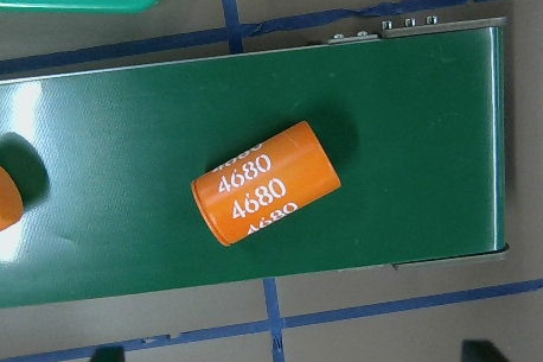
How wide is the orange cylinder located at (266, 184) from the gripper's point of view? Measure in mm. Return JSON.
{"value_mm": 46}
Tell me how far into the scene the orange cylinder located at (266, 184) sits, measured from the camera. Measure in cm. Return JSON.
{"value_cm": 32.9}
